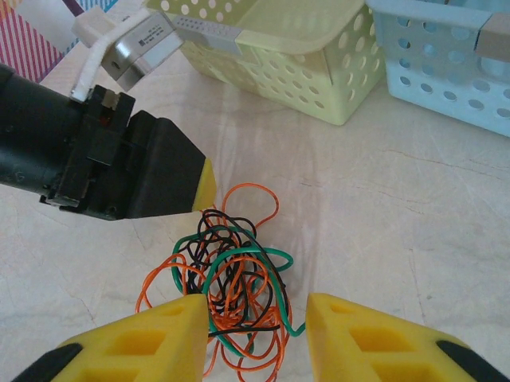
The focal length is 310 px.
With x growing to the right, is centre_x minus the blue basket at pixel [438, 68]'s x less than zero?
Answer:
yes
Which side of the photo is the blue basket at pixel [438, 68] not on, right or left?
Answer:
left
